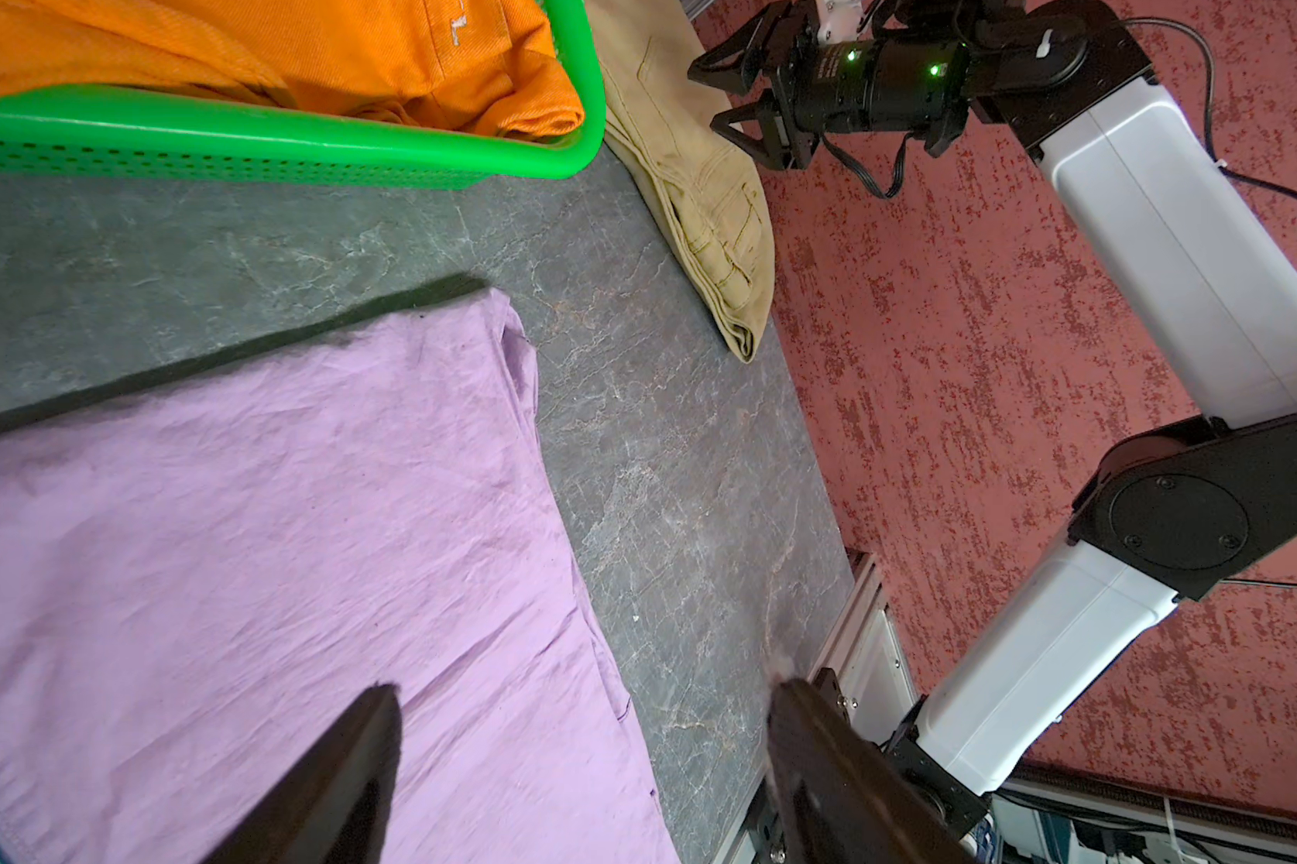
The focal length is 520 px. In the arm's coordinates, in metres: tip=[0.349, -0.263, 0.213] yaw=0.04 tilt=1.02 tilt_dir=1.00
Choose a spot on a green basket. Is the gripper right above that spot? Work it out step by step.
Green basket: pixel (61, 130)
Spot straight below the gripper: (295, 638)
Offset right in the picture ≈ -0.099 m
Offset up in the picture ≈ 0.132 m
Picture right, in the arm's axes = (cos(yaw), sin(yaw)) = (cos(0.04), sin(0.04)) = (0.999, 0.040)
Picture up, in the arm's axes = (-sin(yaw), cos(yaw)) = (-0.040, 0.999)
Move = offset right · picture right + offset up · picture up = -0.099 · (0.999, 0.040) + 0.132 · (-0.040, 0.999) = (-0.104, 0.128) m
Goal = tip + move = (0.349, -0.263) + (-0.104, 0.128) = (0.245, -0.135) m
Distance to move = √((-0.104)² + 0.128²) = 0.165 m
Lined up (within 0.02 m)? 0.165 ≥ 0.02, so no
